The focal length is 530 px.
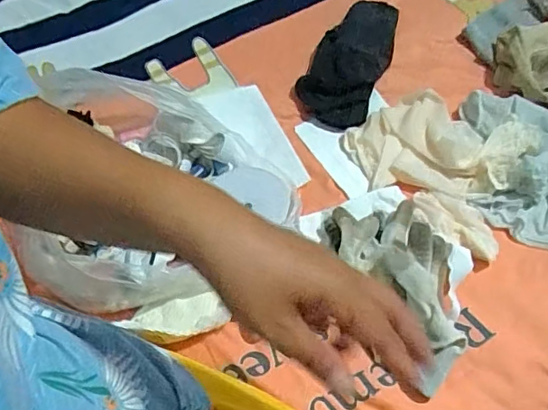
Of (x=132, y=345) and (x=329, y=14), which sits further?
(x=329, y=14)

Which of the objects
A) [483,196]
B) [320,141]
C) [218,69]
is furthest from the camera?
[218,69]

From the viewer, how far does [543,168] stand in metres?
0.631

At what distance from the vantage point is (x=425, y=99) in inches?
27.38

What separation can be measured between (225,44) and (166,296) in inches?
16.62

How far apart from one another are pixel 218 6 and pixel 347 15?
21.6 centimetres

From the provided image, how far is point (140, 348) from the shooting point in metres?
0.448

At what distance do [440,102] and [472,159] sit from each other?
4.10 inches

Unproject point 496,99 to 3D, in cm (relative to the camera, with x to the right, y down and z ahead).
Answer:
(30.0, -14.3, 71.1)

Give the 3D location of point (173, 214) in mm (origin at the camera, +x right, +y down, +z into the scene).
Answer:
(-58, 5, 307)

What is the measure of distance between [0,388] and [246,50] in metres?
0.642

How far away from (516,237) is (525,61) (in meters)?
0.243

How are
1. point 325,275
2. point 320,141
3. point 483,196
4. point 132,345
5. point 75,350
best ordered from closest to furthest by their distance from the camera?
point 325,275
point 75,350
point 132,345
point 483,196
point 320,141

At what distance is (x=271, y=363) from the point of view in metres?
0.548

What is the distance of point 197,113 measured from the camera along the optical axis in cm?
66.3

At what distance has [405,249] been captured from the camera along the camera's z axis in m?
0.573

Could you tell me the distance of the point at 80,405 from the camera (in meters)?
0.362

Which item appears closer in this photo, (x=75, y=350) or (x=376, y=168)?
(x=75, y=350)

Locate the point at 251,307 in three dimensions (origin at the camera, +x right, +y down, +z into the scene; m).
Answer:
(-0.013, 0.058, 0.296)

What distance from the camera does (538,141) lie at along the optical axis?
0.662 metres

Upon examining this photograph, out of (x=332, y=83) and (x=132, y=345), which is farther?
(x=332, y=83)

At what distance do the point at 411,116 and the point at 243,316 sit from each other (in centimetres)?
47.4

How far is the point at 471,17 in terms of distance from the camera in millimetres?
817
